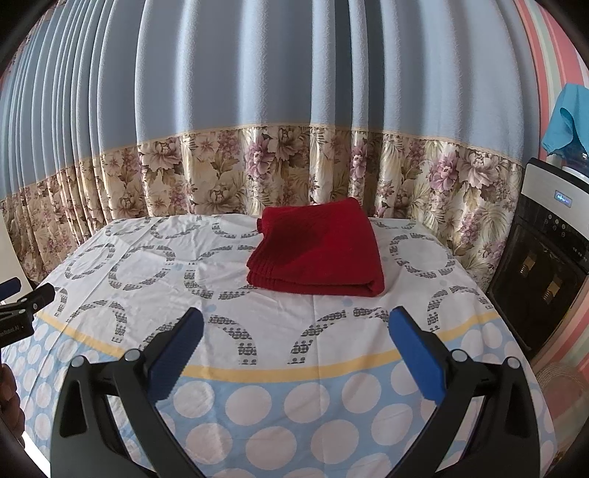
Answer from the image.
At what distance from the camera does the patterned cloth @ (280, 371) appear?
approx. 22.8 cm

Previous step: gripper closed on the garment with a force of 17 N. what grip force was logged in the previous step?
17 N

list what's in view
A folded red cloth item, a patterned sheet, blue and floral curtains, a dark-fronted appliance with a blue cloth on top, striped wallpaper, part of a hand, and black gripper fingers with blue pads.

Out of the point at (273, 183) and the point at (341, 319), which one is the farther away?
the point at (273, 183)

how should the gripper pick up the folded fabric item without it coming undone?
Grip all the layers together, lift slowly

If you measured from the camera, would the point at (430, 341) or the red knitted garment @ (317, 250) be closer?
the point at (430, 341)

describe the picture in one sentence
A gripper with blue-padded fingers faces a bed-like surface covered in a patterned sheet, with a folded piece of clothing on it and long curtains behind.

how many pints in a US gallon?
8 pints

